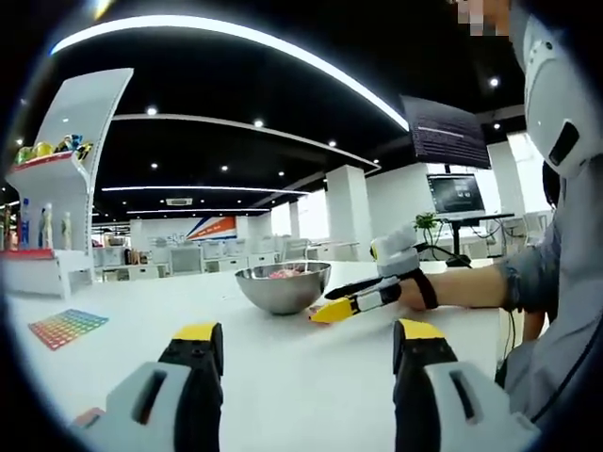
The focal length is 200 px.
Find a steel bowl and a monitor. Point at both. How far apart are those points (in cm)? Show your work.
Steel bowl: at (278, 298), depth ≈ 32.0 cm
Monitor: at (456, 194), depth ≈ 81.0 cm
Offset in the image plane ≈ 87.1 cm
Depth offset = 81.0 - 32.0 = 49.0 cm
Total distance = √(offset in the image plane² + depth offset²) = √(87.1² + 49.0²) = 99.9 cm
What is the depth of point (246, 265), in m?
2.479
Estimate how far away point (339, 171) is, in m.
4.699
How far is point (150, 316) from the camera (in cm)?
30.8
